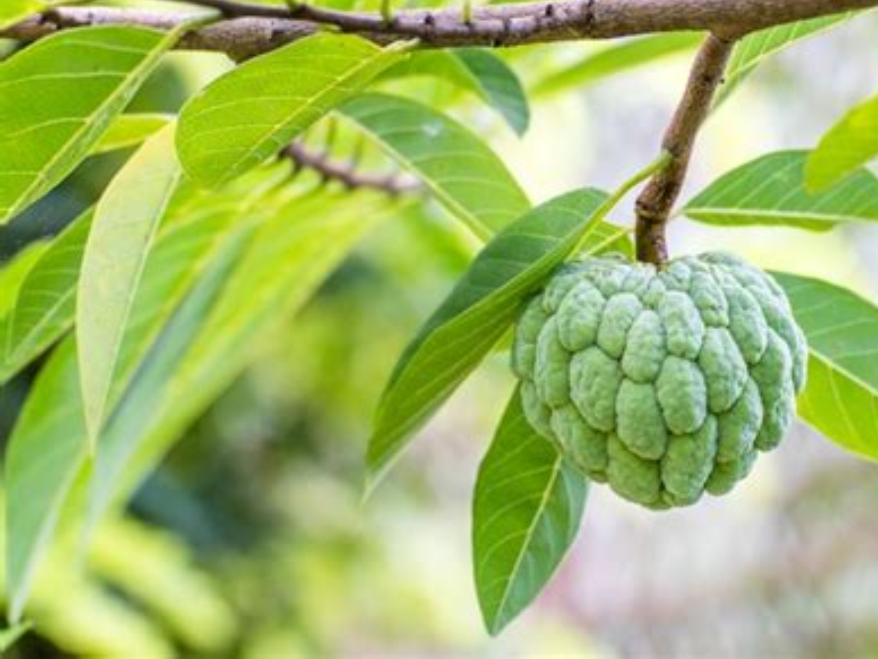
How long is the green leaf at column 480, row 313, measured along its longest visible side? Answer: 12.3 centimeters
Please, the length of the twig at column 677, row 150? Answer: 6.4 centimeters
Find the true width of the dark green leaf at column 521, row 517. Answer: 3.2 centimeters
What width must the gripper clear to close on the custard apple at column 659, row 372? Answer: 7.7 centimeters
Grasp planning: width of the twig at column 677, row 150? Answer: 0.8 centimeters
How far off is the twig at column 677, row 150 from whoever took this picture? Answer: 61.3 centimeters
